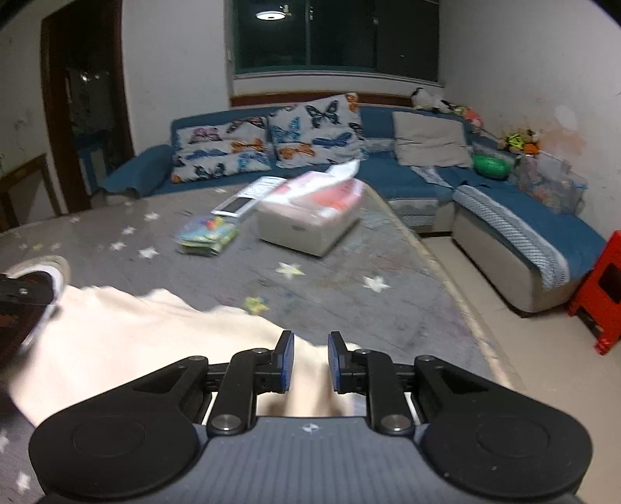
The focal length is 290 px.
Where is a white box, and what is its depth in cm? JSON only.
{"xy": [311, 220], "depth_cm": 29.8}
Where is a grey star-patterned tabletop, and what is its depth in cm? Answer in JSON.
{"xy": [349, 263], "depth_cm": 31.0}
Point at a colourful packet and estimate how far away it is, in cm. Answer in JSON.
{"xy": [208, 234], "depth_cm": 33.3}
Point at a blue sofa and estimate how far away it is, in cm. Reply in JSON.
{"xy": [427, 178], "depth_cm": 159.0}
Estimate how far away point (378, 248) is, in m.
0.334
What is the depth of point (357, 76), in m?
2.193
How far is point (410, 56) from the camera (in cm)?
227.8
